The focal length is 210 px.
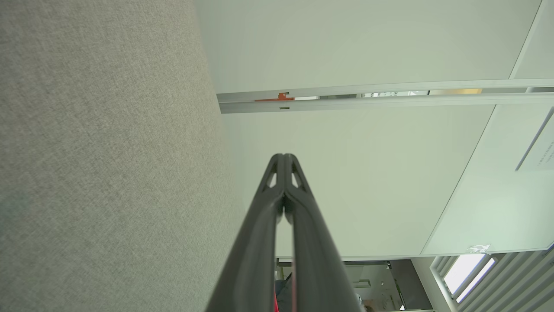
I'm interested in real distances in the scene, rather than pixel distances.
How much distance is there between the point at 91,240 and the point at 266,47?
635 millimetres

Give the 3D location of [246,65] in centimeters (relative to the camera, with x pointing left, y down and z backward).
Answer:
(10.5, -26.5, -68.1)

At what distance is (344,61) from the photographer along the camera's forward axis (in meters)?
0.658

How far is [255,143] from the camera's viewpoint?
841 mm

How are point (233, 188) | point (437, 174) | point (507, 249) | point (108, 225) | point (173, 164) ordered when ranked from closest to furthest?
point (108, 225)
point (173, 164)
point (233, 188)
point (437, 174)
point (507, 249)

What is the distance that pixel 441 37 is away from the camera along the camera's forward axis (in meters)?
0.604

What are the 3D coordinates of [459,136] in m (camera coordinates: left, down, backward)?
(-0.683, -0.040, -0.776)

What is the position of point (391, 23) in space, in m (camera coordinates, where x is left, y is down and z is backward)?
(-0.323, -0.354, -0.593)

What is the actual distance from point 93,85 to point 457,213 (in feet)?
4.562

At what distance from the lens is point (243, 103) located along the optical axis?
757 millimetres

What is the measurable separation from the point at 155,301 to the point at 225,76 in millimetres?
635

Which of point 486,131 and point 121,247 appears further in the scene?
point 486,131

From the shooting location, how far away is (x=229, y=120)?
791 millimetres

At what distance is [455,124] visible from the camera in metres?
0.751

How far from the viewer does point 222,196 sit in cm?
39.9

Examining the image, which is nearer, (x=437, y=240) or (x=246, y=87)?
(x=246, y=87)

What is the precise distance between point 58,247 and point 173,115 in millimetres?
164

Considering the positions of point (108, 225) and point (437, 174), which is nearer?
point (108, 225)

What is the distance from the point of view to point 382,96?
71.0 cm

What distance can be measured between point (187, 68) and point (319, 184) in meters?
0.770

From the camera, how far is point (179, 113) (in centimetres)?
26.5

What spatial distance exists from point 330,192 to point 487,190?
2.354ft

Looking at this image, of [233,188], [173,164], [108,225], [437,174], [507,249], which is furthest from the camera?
[507,249]
